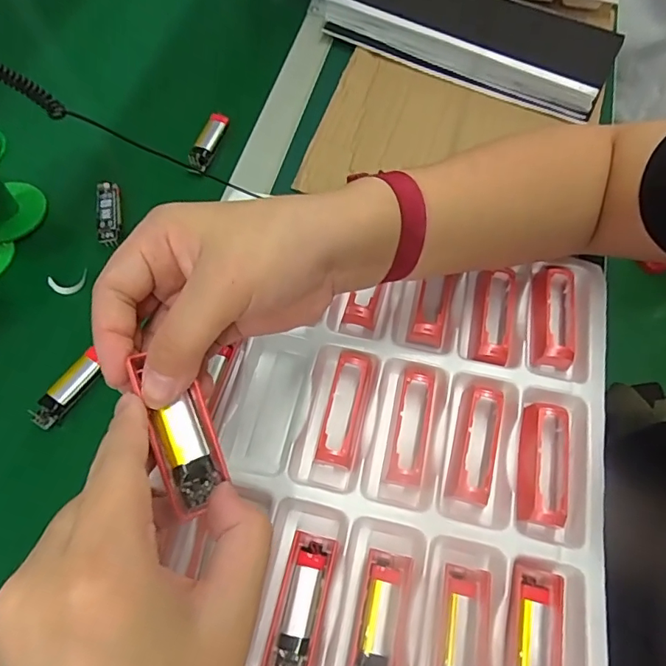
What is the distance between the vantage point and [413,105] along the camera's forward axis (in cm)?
50.1

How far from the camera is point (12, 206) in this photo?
1.449 feet

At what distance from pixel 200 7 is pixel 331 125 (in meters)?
0.928

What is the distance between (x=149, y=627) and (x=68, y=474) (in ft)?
1.145

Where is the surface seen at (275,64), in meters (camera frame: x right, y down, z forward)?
(-0.154, -0.714, 1.315)

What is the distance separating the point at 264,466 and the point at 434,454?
11.8cm

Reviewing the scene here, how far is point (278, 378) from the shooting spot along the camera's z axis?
0.376 meters

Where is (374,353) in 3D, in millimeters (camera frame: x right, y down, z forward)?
(30, 15, 361)

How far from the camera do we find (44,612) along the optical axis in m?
0.139

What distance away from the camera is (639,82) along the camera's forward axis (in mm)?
644

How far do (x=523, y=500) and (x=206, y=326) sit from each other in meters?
0.240

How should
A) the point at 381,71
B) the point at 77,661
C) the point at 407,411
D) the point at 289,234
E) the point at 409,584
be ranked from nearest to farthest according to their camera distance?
the point at 77,661 < the point at 289,234 < the point at 409,584 < the point at 407,411 < the point at 381,71

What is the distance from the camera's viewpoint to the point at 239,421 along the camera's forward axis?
13.93 inches

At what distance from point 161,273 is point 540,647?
297mm

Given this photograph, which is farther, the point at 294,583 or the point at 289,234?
the point at 294,583

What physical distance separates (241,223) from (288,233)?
24 mm

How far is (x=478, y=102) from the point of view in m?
0.501

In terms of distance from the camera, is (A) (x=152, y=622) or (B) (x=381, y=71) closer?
(A) (x=152, y=622)

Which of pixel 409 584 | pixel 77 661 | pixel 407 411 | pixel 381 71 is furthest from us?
pixel 381 71

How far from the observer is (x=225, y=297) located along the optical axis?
0.212 metres

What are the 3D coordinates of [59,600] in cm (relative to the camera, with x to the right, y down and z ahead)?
(-7.7, 7.5, 13.9)

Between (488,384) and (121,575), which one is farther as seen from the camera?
(488,384)

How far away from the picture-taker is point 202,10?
1156 mm
